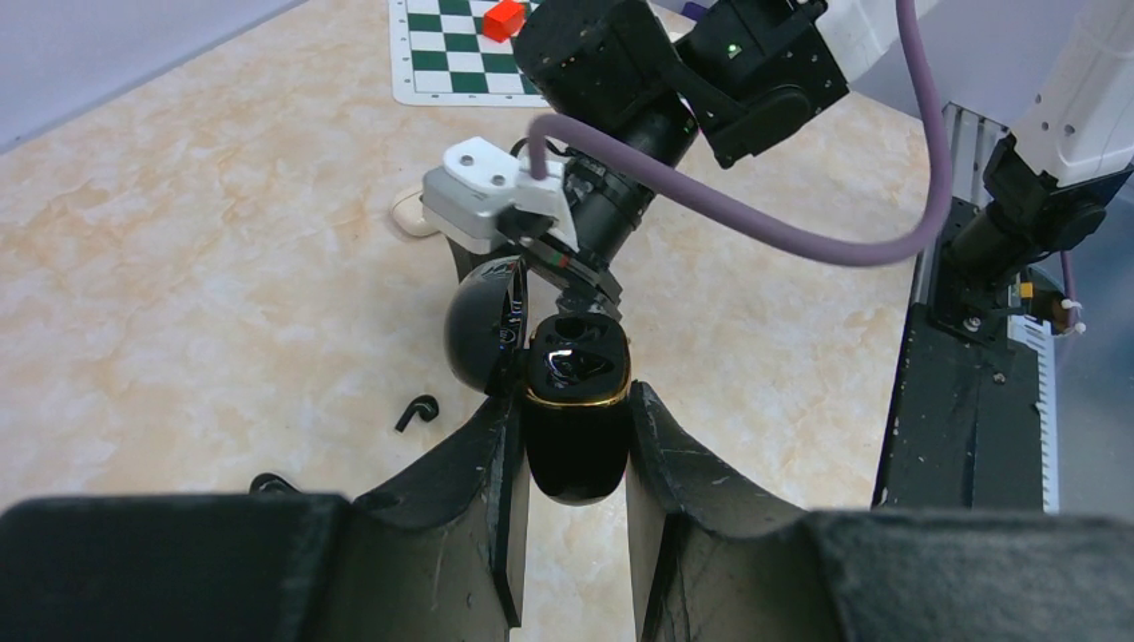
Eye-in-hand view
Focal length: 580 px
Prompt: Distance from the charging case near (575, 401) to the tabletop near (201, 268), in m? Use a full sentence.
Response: The tabletop near (201, 268) and the charging case near (575, 401) sit about 0.419 m from each other.

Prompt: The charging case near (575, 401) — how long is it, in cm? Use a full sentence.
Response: The estimated length of the charging case near (575, 401) is 4.1 cm.

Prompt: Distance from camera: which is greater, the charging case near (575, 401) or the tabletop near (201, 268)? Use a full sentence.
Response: Measured from the camera, the farther of the charging case near (575, 401) and the tabletop near (201, 268) is the tabletop.

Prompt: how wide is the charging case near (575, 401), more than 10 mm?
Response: yes

